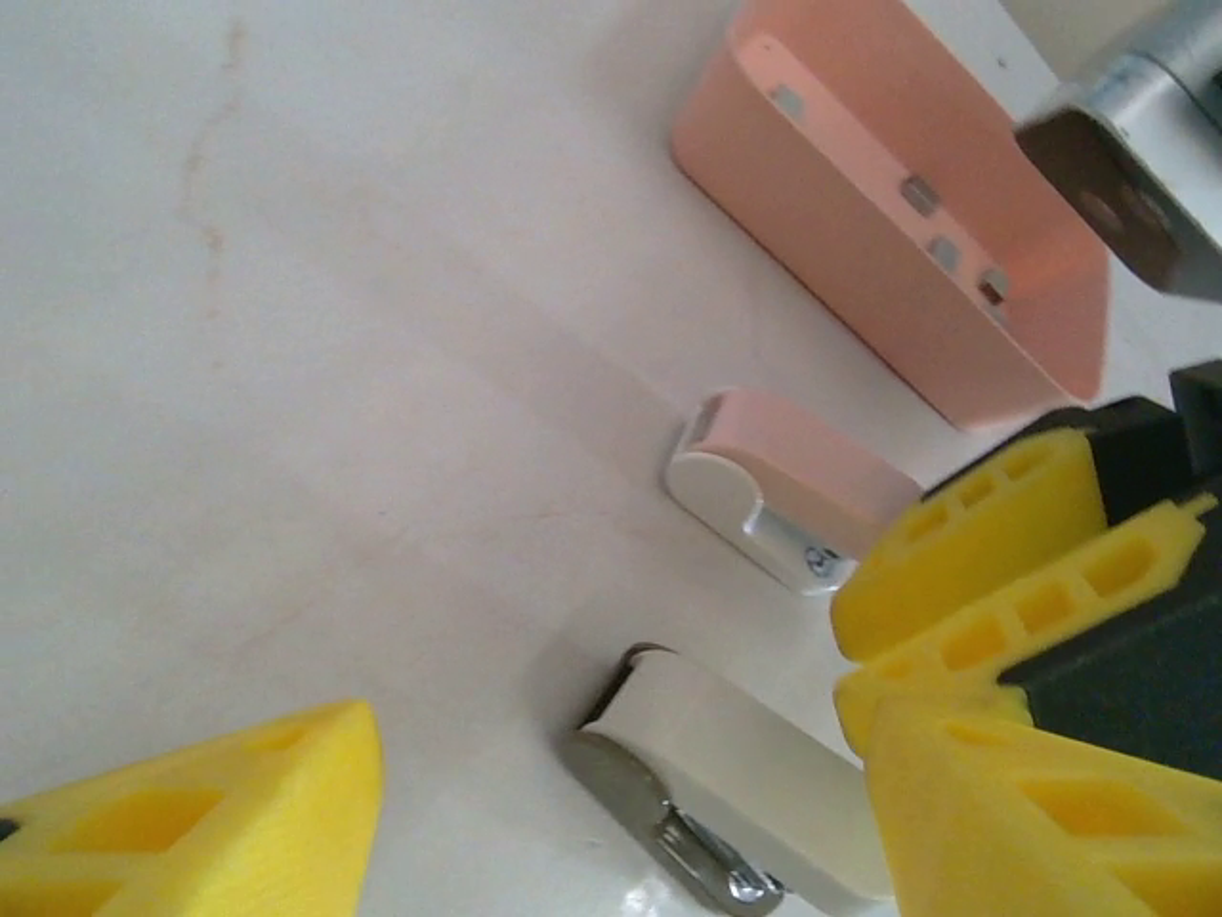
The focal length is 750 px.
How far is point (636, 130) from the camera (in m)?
0.26
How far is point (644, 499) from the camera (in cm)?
20.1
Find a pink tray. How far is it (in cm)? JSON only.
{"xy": [829, 100], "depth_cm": 32.9}
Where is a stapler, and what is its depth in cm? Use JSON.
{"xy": [787, 488], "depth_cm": 18.6}
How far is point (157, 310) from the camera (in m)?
0.15
